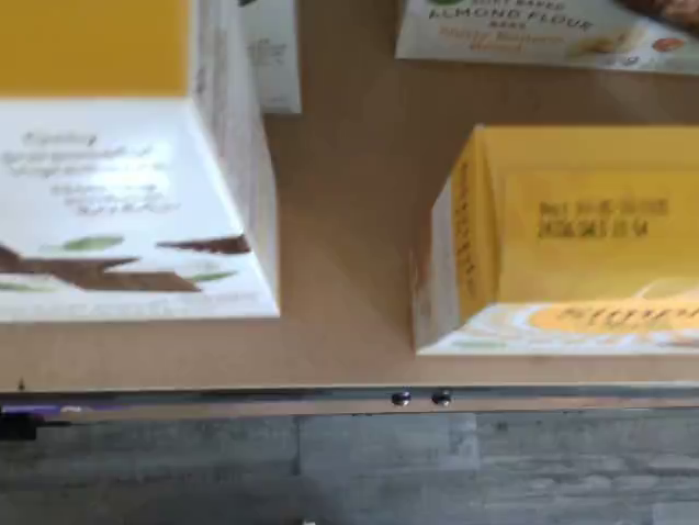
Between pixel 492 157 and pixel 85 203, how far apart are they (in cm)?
9.1

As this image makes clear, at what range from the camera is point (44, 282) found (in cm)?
19.4

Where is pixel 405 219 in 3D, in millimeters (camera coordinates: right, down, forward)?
(25, -19, 293)

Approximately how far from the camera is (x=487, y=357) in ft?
0.921

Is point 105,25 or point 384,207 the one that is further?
point 384,207

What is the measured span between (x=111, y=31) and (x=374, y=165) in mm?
203

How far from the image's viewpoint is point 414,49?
1.002 feet

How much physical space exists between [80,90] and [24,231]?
6.1 cm

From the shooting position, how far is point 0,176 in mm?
119

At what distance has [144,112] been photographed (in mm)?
101

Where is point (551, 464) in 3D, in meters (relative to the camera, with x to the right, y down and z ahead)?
(0.301, 0.300, 0.981)

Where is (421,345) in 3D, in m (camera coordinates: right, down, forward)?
(0.028, 0.032, 0.257)

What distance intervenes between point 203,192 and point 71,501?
96.8 centimetres

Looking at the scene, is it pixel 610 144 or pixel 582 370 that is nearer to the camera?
pixel 610 144

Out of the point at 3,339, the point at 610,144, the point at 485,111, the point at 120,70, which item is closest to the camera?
the point at 120,70

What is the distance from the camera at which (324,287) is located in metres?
0.286

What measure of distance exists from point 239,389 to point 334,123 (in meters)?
0.126

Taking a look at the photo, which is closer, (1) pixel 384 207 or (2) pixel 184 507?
(1) pixel 384 207

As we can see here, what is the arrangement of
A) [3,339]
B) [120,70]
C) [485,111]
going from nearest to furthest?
[120,70]
[3,339]
[485,111]

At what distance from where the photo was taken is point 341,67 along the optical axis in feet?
1.013

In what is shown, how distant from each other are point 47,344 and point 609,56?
27.7cm

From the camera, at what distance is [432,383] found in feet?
0.917

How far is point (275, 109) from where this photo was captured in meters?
0.299
